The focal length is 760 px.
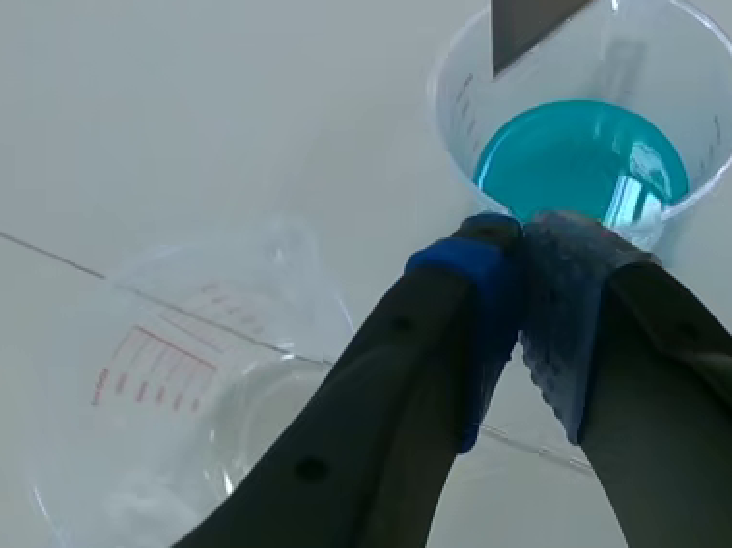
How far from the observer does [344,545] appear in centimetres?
6.2

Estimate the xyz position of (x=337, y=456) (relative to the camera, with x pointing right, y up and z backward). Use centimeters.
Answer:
(-0.2, -1.7, -7.2)

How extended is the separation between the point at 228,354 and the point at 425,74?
5.64 inches

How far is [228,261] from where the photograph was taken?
0.31m

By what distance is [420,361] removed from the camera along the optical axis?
0.09 meters

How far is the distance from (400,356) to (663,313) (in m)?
0.03

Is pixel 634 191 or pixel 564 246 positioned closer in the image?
pixel 564 246

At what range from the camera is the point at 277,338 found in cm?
29.7

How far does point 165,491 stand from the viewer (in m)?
0.28

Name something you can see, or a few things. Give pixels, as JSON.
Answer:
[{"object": "blue beaker", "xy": [584, 157]}]

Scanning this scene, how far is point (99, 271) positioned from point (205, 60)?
0.11 metres

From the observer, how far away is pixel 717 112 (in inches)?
8.73

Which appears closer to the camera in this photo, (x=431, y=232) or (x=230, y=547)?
(x=230, y=547)

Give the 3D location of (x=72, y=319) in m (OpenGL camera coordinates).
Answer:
(-0.116, -0.018, -0.320)

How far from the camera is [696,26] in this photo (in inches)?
8.52

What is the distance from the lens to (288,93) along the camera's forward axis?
0.34 m

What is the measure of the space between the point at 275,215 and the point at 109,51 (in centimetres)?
12.9
